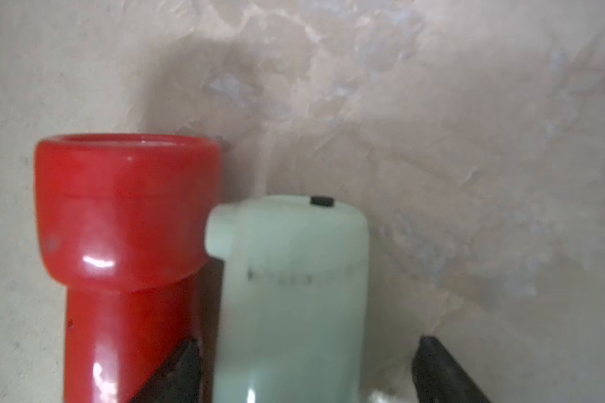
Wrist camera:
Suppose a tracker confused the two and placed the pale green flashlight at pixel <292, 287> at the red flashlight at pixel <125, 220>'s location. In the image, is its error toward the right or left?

Left

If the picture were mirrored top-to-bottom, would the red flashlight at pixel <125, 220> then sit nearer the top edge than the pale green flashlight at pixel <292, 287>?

No

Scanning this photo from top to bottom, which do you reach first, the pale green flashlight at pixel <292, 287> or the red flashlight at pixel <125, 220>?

The red flashlight

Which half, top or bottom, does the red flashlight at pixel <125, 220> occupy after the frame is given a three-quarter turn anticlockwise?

Top

